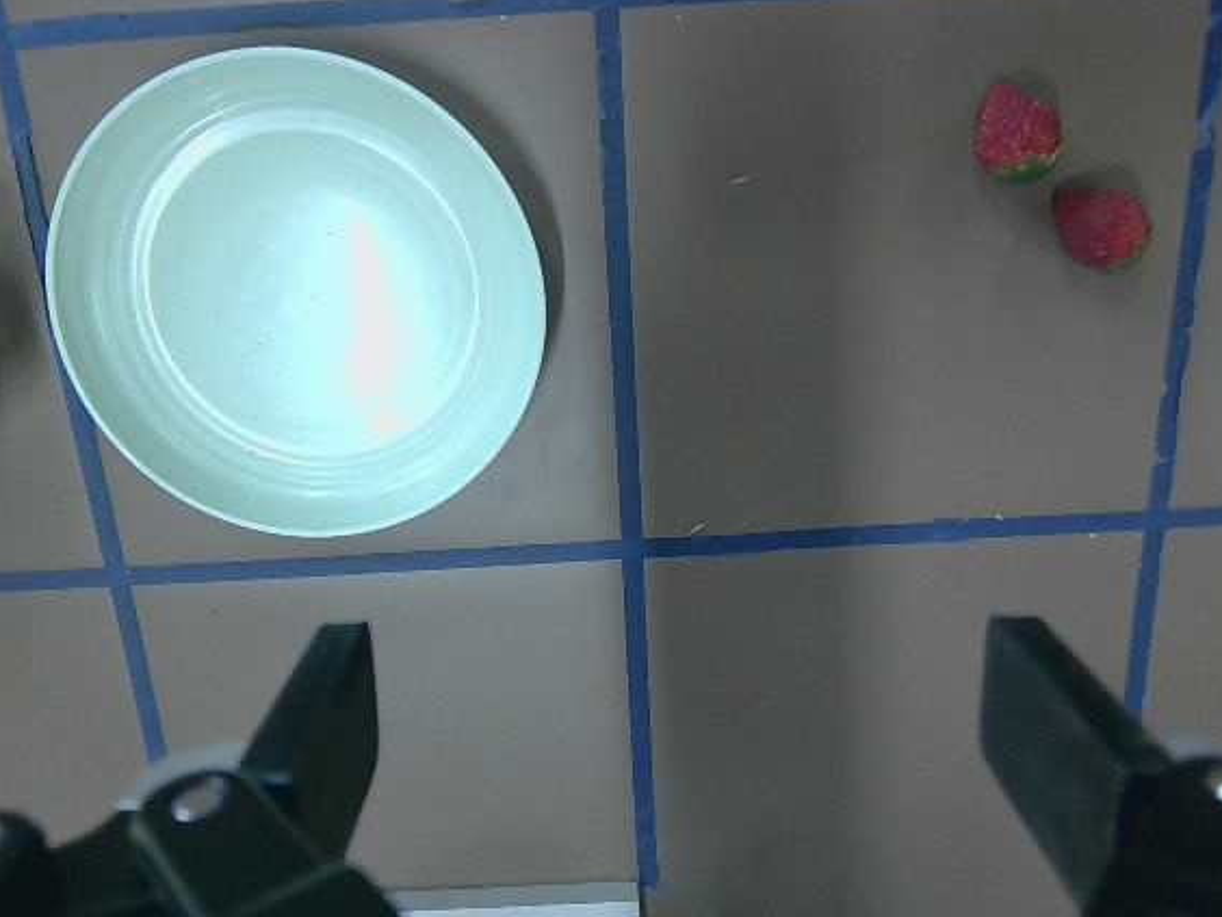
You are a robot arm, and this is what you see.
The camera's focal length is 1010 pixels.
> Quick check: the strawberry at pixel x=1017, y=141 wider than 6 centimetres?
no
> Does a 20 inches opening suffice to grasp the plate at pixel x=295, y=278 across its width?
yes
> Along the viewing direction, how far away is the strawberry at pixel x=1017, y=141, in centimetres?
38.2 centimetres
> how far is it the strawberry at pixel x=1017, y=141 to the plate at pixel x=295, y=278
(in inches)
11.4 inches
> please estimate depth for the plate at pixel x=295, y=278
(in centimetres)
42.1 centimetres
